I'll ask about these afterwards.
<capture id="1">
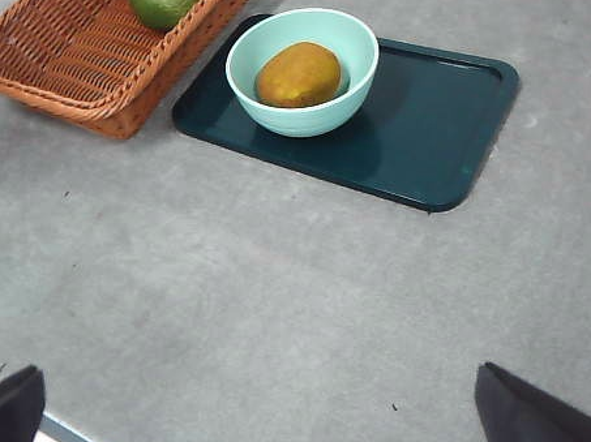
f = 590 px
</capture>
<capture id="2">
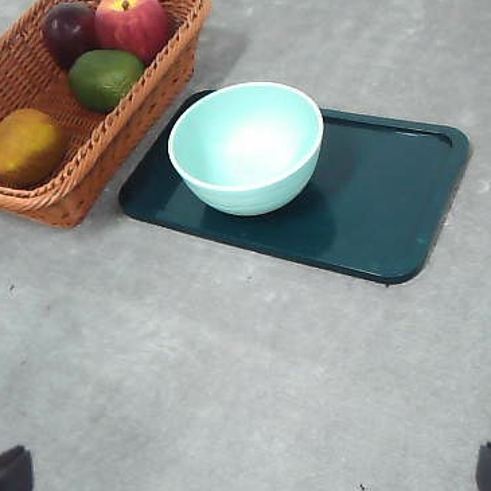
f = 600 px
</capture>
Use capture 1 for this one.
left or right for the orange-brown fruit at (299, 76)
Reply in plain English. The lateral correction needed for the orange-brown fruit at (299, 76) is to the right.
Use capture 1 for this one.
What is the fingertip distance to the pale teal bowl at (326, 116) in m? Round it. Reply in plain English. The separation between the fingertips and the pale teal bowl at (326, 116) measures 0.35 metres.
